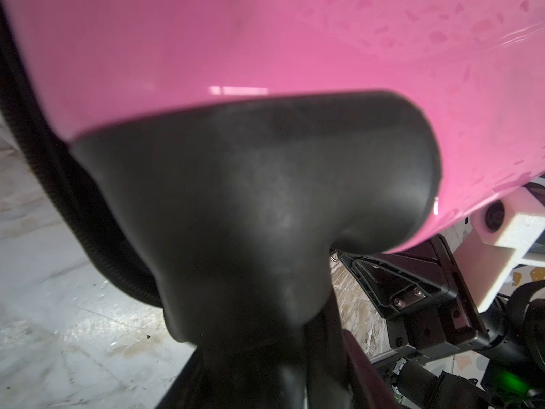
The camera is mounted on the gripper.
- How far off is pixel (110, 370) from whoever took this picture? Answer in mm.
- 206 millimeters.
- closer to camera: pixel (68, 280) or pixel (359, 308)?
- Pretty sure it's pixel (68, 280).
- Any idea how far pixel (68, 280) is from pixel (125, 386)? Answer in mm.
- Looks like 107 millimeters.
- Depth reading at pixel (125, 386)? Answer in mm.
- About 213 millimeters from the camera.
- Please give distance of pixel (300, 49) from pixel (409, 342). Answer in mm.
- Around 224 millimeters.
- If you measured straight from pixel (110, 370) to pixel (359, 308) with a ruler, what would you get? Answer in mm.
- Roughly 347 millimeters in a straight line.
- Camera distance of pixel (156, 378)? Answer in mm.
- Estimated at 226 millimeters.
